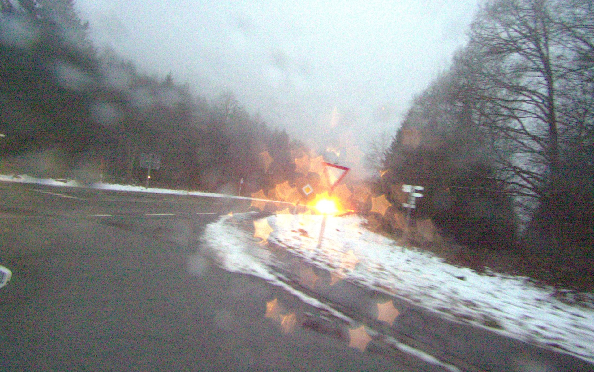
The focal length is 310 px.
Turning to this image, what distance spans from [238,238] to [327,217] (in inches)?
734

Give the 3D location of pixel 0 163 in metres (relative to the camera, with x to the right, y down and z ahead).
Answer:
(-20.62, -2.04, 21.11)

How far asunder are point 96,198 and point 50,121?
70.1 ft

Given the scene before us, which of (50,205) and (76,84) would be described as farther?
(76,84)

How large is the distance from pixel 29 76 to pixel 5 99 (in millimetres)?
3115

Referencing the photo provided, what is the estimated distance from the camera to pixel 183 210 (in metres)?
14.4

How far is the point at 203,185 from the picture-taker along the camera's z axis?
51211mm

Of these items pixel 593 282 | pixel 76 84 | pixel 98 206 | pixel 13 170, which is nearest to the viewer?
pixel 593 282

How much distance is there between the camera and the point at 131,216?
10.5 m

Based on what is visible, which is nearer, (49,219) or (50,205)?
(49,219)

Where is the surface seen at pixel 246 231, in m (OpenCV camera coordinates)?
(-1.75, 1.19, 10.23)

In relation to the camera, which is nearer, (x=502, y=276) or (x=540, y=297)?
(x=540, y=297)

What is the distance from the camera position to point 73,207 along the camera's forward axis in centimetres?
1058

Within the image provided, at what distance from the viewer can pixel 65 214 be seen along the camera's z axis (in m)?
9.03

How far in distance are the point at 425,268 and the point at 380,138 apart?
18.1m

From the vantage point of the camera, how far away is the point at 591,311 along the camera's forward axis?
7433 millimetres

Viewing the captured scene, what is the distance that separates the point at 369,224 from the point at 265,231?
1750 cm

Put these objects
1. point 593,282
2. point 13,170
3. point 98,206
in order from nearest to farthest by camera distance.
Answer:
point 593,282
point 98,206
point 13,170

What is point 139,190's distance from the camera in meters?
26.6

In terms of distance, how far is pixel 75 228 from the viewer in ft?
24.0

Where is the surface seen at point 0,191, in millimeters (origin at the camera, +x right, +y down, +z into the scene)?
(-11613, -101, 11907)

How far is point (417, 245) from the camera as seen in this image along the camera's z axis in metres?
15.5

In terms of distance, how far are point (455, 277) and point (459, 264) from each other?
10.1 feet
